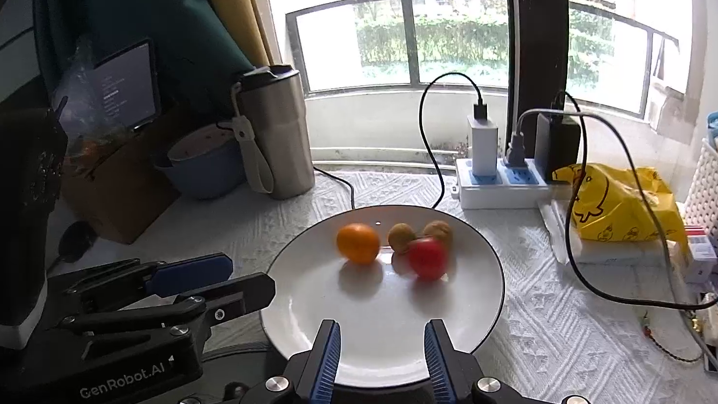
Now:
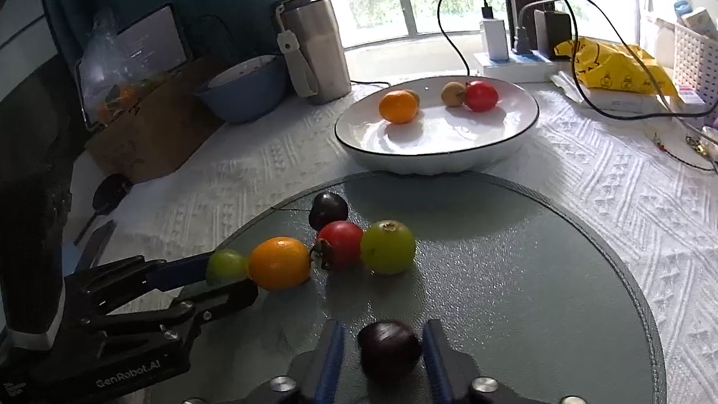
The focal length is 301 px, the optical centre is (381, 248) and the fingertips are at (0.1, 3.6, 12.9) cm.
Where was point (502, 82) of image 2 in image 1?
[471, 230]
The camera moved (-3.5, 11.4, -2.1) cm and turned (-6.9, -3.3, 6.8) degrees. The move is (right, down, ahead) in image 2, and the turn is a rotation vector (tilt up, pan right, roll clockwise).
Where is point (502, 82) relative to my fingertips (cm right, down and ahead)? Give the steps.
In image 1: (471, 230)
Lens distortion: too large to triangulate
Estimated depth: about 24.6 cm
Right of the camera: about 11.9 cm
Down from the camera: about -16.3 cm
Offset = (right, down, depth) - fingertips = (11.9, -16.3, 24.6) - (0.1, 3.6, 12.9) = (11.8, -19.9, 11.7) cm
Between the fingers? no
